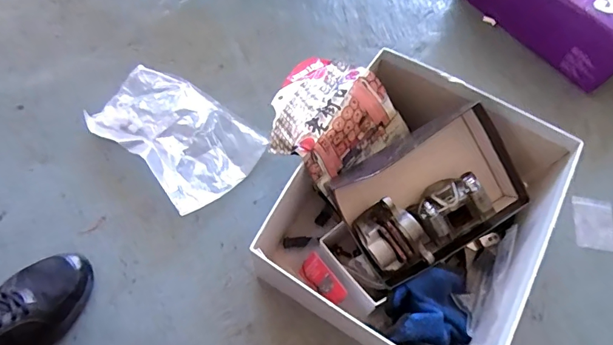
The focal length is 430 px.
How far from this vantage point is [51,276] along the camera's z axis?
0.57 m

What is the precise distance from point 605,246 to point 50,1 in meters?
1.04

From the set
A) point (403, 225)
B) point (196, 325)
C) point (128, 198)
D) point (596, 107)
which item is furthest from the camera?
point (596, 107)

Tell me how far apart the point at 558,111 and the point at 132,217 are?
735mm

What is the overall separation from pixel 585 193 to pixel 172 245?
0.64m

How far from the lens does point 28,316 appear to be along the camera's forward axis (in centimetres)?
53.0

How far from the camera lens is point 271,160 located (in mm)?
700

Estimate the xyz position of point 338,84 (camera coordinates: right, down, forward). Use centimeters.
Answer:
(4.3, -11.9, 58.6)

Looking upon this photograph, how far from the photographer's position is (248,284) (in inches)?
24.28

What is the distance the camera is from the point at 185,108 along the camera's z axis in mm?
660

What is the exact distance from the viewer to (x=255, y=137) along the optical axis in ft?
2.26

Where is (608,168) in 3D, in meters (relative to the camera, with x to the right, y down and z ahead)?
(0.488, -0.007, 0.720)

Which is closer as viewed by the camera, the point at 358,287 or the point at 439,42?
the point at 358,287

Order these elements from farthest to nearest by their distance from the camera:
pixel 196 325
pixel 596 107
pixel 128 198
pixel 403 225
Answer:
pixel 596 107 > pixel 128 198 > pixel 196 325 > pixel 403 225

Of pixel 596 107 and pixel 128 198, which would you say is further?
pixel 596 107

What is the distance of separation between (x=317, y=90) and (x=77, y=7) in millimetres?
551

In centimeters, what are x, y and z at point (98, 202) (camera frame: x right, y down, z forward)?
(-32.2, 4.6, 66.2)

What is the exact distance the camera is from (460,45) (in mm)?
822

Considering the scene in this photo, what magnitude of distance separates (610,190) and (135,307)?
0.74 metres

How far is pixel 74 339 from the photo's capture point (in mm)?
575

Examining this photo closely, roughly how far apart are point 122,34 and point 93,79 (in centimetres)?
9.9

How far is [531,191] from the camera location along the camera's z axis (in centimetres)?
62.4
